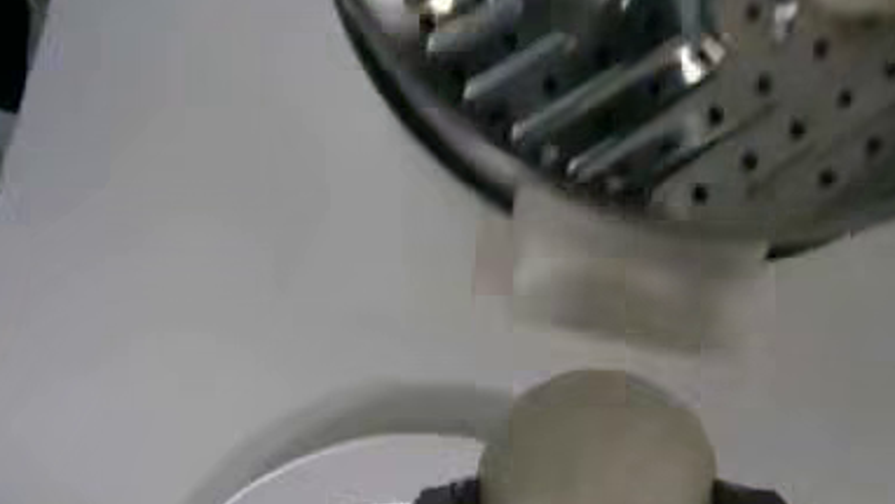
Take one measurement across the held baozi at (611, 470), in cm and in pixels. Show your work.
Actual size ≈ 7.4 cm
Edges: (479, 470), (715, 470)
Apparent size = 715 − 479 = 236 px
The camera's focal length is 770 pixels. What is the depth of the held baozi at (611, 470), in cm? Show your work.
Depth = focal length × actual size ÷ apparent size = 770 × 7.4 ÷ 236 = 24.1 cm
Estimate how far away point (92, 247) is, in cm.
42.9
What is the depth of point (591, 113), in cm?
30.4
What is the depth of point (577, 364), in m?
0.450
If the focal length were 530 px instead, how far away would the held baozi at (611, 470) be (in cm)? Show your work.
Depth = focal length × actual size ÷ apparent size = 530 × 7.4 ÷ 236 = 16.6 cm
